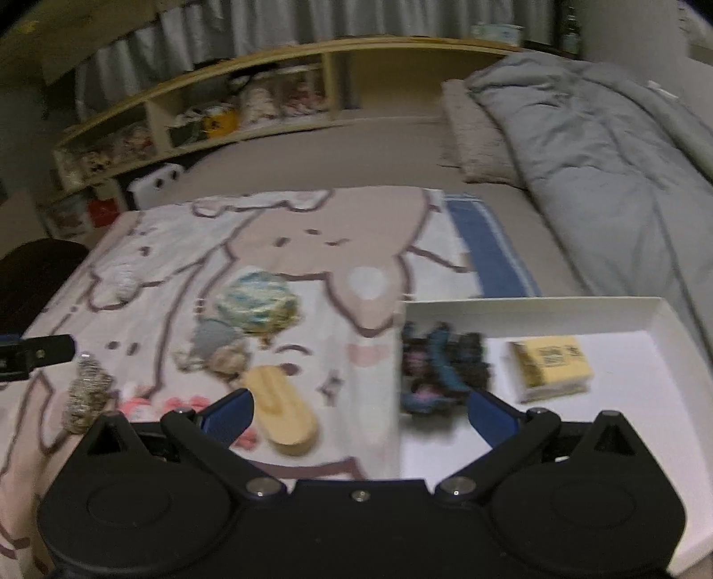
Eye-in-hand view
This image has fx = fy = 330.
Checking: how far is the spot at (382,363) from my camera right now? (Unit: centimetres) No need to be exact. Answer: 31 cm.
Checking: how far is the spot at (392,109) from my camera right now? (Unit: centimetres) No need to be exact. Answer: 108 cm.
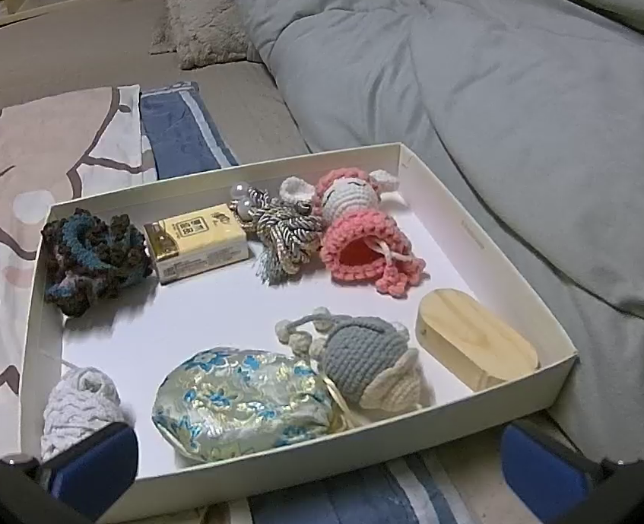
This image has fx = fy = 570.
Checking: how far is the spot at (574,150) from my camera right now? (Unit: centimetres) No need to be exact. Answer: 37 cm.
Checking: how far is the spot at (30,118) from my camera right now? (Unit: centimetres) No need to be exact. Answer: 66 cm.
